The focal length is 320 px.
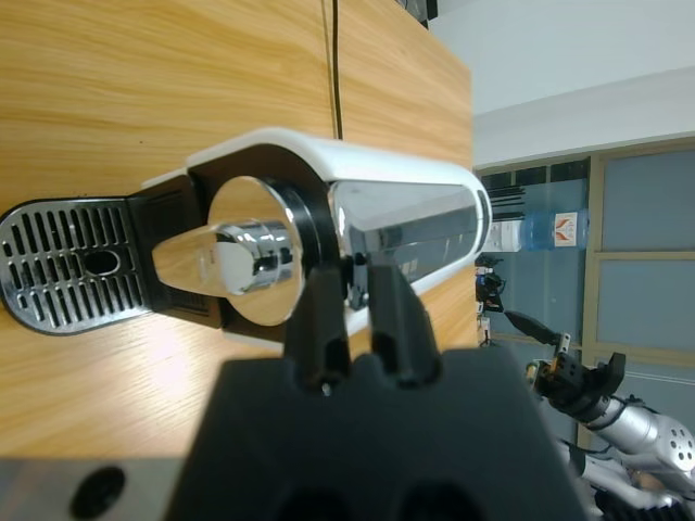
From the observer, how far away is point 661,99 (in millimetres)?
1585

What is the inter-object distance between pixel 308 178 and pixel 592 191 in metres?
2.884

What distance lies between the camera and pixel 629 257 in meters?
2.306

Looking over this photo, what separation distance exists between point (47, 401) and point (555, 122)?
7.781 feet

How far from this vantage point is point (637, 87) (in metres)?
1.625

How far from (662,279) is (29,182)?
10.255 ft

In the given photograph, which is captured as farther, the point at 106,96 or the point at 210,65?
the point at 210,65

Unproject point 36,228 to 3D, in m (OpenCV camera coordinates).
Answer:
(-0.189, -0.032, 0.188)

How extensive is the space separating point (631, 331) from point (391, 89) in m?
2.806

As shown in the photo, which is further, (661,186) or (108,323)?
(661,186)

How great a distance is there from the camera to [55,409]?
0.217 meters

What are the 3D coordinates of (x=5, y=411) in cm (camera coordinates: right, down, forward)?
(-22.2, 8.3, 19.5)

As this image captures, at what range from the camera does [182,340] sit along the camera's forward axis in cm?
28.9

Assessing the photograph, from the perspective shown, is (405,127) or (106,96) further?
(405,127)

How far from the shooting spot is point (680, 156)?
6.696 ft

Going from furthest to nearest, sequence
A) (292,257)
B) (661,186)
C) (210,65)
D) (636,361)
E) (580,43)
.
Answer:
(636,361), (661,186), (580,43), (210,65), (292,257)

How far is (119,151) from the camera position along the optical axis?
0.242 metres

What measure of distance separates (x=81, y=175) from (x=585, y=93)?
2.328 metres

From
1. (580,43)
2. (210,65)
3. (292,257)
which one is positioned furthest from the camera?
(580,43)

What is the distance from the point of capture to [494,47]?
6.257 ft

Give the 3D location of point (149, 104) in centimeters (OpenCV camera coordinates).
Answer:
(-16.5, -14.2, 25.7)

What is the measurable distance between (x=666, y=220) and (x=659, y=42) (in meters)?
1.176

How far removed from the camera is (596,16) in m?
1.621
